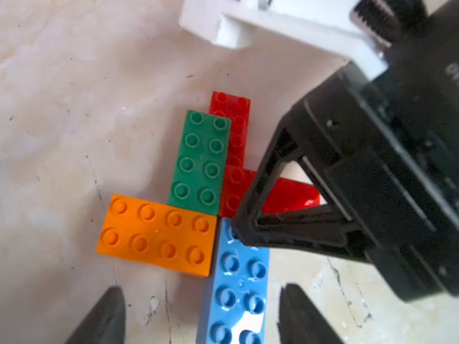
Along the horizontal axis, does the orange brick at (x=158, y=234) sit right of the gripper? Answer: nope
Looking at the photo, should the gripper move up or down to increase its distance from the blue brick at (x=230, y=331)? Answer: up
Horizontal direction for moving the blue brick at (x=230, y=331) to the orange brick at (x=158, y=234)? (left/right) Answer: left
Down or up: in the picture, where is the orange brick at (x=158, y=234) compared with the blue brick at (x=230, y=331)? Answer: up
